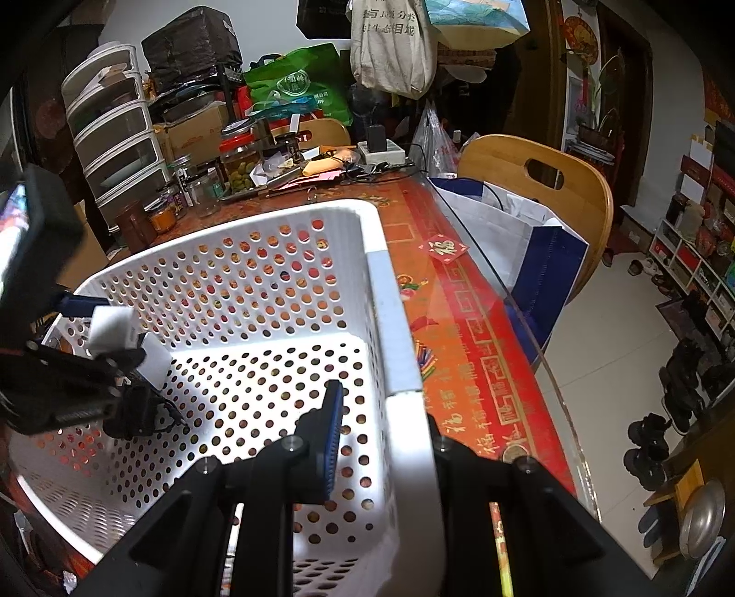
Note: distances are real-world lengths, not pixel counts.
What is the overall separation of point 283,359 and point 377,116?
1108mm

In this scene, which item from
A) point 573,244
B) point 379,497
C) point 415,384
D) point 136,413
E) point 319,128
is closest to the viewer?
point 415,384

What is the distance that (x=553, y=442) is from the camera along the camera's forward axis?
165mm

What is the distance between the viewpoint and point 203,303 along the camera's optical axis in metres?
0.221

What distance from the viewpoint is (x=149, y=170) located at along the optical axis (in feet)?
1.685

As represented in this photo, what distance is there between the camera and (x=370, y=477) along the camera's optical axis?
0.162 m

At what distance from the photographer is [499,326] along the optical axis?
0.250m

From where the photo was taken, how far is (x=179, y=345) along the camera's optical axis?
0.818ft

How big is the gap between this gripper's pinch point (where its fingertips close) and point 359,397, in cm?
8.2

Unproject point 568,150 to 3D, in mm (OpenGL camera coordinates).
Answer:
(1412, 1135, -1317)

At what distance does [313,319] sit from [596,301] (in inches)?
68.28

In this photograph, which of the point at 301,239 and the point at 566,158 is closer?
the point at 301,239

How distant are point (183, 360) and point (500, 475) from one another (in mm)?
290

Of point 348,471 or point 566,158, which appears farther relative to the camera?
point 566,158

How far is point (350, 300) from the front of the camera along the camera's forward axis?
0.222m

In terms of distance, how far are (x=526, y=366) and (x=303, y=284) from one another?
0.664 feet

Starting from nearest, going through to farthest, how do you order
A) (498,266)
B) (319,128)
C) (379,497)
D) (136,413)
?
(379,497)
(136,413)
(498,266)
(319,128)

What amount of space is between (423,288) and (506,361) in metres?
0.119

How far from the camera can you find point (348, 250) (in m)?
0.189

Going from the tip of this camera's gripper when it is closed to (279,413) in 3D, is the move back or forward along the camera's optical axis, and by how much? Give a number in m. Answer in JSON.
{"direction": "forward", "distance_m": 0.070}

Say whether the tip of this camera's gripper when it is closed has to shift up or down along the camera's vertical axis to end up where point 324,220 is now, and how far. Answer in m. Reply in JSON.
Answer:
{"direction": "up", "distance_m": 0.100}

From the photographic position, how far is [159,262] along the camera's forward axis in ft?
0.629

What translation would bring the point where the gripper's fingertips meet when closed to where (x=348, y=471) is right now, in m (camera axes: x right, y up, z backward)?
(-0.012, -0.068, -0.039)

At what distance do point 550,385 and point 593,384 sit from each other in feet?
3.789

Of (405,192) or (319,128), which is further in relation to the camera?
(319,128)

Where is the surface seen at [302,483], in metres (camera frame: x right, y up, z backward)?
(-0.018, -0.049, -0.070)

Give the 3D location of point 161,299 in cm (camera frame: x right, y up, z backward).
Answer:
(-19.0, 1.4, -21.5)
